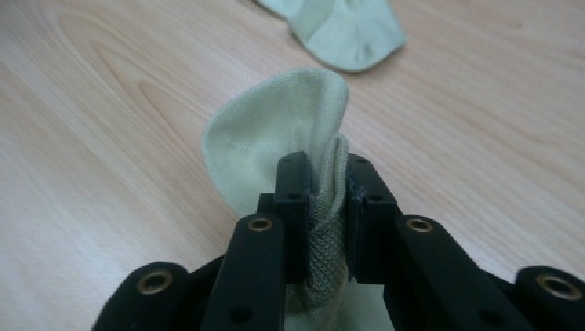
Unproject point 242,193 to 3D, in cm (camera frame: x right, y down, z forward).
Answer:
(-1.8, 1.0, 10.6)

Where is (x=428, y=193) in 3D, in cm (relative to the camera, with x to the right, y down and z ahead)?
(7.3, 1.5, 16.0)

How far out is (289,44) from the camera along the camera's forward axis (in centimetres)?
20.4

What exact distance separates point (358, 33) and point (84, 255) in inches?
7.93

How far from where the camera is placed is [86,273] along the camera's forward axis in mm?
133

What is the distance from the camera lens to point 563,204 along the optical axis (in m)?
0.16

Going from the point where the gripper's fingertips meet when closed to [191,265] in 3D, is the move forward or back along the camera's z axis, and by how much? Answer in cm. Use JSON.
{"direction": "forward", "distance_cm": 2.5}

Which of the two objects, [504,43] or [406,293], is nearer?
[406,293]

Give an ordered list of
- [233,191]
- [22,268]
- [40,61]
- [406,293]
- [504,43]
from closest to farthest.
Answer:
1. [406,293]
2. [233,191]
3. [22,268]
4. [40,61]
5. [504,43]

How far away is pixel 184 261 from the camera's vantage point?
138 millimetres

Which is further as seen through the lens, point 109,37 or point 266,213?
point 109,37

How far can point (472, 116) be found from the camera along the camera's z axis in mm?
185

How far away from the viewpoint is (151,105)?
17.6 cm

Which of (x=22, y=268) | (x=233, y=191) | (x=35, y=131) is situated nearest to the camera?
(x=233, y=191)

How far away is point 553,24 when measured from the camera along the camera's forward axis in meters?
0.23

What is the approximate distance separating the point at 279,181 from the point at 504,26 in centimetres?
24.1

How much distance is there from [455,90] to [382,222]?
0.16m

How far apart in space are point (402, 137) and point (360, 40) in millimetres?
73

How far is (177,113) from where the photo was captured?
0.573 feet

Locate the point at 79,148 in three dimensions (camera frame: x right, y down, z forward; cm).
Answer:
(-11.5, -0.9, 16.1)

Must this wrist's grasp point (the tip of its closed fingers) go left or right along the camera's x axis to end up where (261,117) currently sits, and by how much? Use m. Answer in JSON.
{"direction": "left", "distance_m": 0.020}

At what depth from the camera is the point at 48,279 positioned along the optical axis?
0.13m

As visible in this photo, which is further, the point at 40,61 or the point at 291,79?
the point at 40,61

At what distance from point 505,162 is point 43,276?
24.2 cm

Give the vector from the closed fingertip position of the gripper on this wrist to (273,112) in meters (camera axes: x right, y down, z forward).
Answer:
(-0.016, -0.027, 0.001)

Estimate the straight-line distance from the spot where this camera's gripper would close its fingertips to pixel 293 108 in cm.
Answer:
3.0

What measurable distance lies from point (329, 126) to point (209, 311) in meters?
0.07
